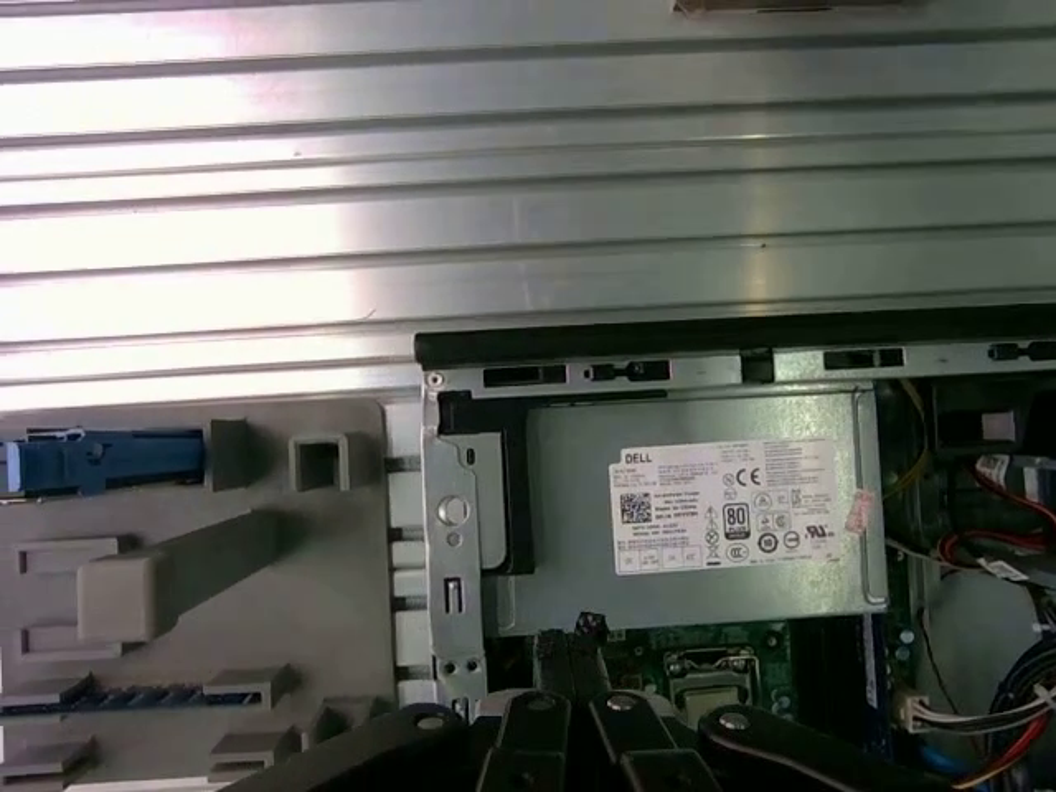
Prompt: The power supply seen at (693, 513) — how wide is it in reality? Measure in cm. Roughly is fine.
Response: 11 centimeters

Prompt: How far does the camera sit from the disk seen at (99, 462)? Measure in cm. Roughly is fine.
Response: It's 25 centimeters away.

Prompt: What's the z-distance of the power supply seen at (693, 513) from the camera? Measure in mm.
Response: The power supply seen at (693, 513) sits about 220 millimeters away.

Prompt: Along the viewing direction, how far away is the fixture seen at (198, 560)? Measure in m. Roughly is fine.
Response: Approximately 0.27 meters.

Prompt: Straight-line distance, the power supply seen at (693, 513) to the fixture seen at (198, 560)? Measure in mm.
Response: Close to 202 millimeters.

